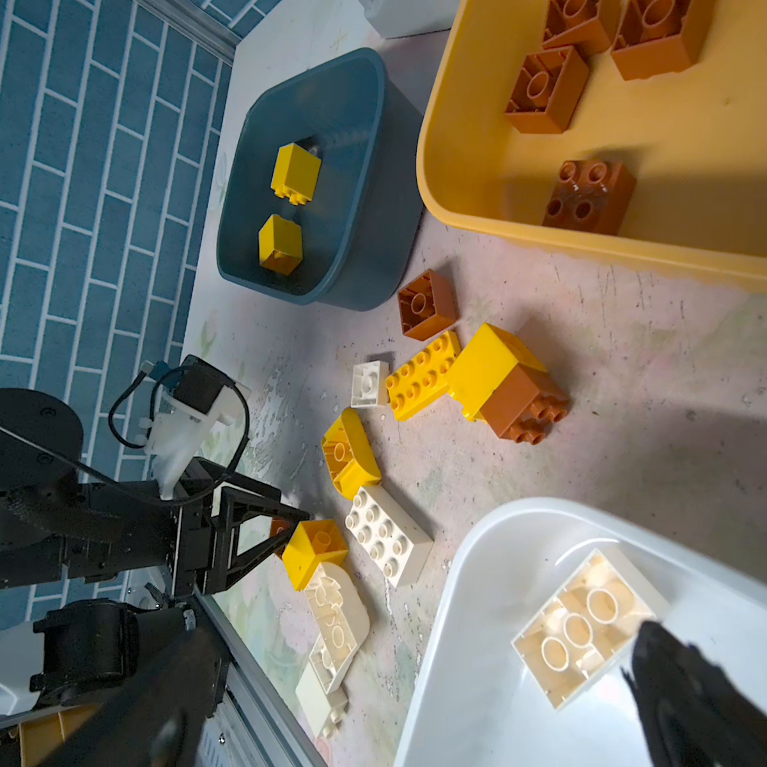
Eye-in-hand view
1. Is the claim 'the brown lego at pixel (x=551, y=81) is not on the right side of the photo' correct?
No.
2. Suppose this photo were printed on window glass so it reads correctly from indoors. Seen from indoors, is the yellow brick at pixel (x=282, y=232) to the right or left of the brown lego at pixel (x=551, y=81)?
Left.
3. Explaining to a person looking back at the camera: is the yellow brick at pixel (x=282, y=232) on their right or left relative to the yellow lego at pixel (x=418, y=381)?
Right.
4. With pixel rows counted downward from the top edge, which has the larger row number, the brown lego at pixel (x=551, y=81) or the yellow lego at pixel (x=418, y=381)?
The yellow lego.
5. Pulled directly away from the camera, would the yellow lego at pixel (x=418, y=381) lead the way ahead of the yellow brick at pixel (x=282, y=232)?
No.
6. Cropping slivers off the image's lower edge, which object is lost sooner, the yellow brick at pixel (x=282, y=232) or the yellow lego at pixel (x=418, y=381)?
The yellow lego.
